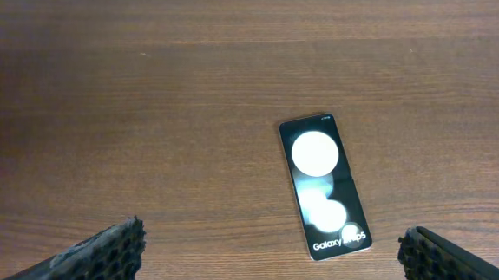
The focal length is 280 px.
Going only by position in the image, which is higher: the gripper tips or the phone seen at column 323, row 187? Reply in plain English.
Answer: The phone seen at column 323, row 187 is higher in the image.
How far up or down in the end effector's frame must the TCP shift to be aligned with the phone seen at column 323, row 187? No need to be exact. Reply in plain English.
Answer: Go 12 centimeters down.
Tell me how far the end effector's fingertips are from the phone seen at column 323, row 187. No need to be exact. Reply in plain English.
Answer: Something like 24 centimeters.
